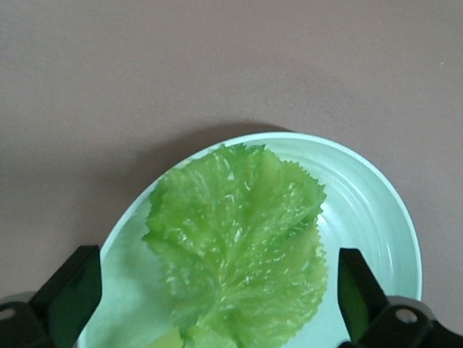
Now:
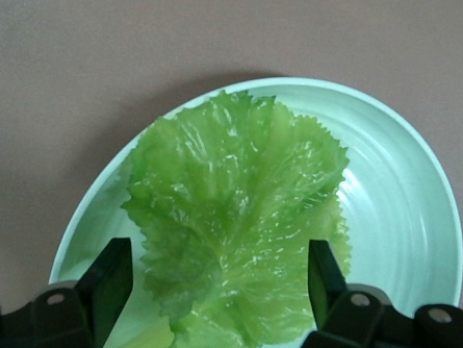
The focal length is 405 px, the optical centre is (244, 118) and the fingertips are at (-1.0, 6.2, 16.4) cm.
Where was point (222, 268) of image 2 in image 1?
[221, 286]
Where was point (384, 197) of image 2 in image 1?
[356, 225]
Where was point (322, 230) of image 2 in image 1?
[303, 255]
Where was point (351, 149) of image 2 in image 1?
[328, 185]
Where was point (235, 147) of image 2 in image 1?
[232, 188]
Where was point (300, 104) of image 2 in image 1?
[285, 150]
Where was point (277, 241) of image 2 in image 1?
[266, 263]
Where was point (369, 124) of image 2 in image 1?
[343, 166]
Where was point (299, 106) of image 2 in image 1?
[284, 152]
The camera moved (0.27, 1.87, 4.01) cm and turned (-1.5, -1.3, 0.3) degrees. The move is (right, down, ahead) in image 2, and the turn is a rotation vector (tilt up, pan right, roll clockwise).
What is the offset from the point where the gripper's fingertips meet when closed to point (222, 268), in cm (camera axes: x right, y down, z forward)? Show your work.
In image 1: (221, 286)
Lens distortion: small
Corrected for the turn = (221, 286) rotated by (1.5, 1.3, -0.3) degrees = (231, 274)
Shift in x = 231 - 222 = 9 px, too small to triangulate
Estimated depth ≈ 14.4 cm
Right of the camera = (x - centre x) · depth / focal length = (222 - 244) · 14.4 / 405 = -0.8 cm
Down from the camera = (y - centre y) · depth / focal length = (268 - 118) · 14.4 / 405 = 5.3 cm
Offset = (right, down, depth) - fingertips = (-0.8, 5.3, 14.4) - (-1.0, 6.2, 16.4) = (0.2, -0.9, -2.0) cm
Between the fingers? maybe
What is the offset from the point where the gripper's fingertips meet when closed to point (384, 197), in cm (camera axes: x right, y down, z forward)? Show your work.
In image 1: (356, 225)
Lens distortion: small
Corrected for the turn = (356, 225) rotated by (1.5, 1.3, -0.3) degrees = (366, 214)
Shift in x = 366 - 384 = -18 px
Pixels from centre = 366 - 244 = 122 px
Depth = (focal length · move right - pixels from centre · move ahead) / shift = (405 · 0.27 - 122 · 4.01) / (-18) = (109.35 - 489.22) / (-18) = -379.87 / (-18) = 21.1 cm
Right of the camera = (x - centre x) · depth / focal length = (384 - 244) · 21.1 / 405 = 7.3 cm
Down from the camera = (y - centre y) · depth / focal length = (197 - 118) · 21.1 / 405 = 4.1 cm
Offset = (right, down, depth) - fingertips = (7.3, 4.1, 21.1) - (-1.0, 6.2, 16.4) = (8.3, -2.1, 4.7) cm
Between the fingers? no
